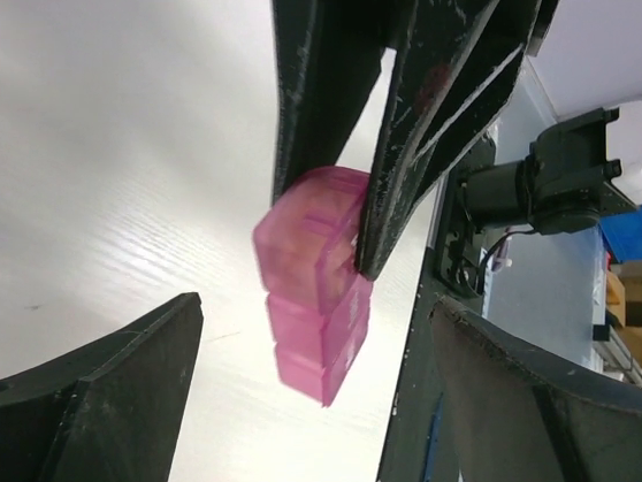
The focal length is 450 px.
Say the depth of point (9, 90).
(1) 0.093 metres (2) 0.132 metres (3) 0.189 metres (4) 0.065 metres
3
Estimate the real-world distance between point (362, 128) and point (9, 90).
(1) 1.514 metres (2) 0.246 metres (3) 0.826 metres (4) 0.451 metres
2
How far does the camera sit from point (601, 115)?
(1) 0.600 metres (2) 0.359 metres
2
Pick the farther one: point (148, 59) or point (275, 318).
(1) point (275, 318) (2) point (148, 59)
2
Which of these two is further from the camera: point (330, 433), point (513, 365)?
(1) point (513, 365) (2) point (330, 433)
2
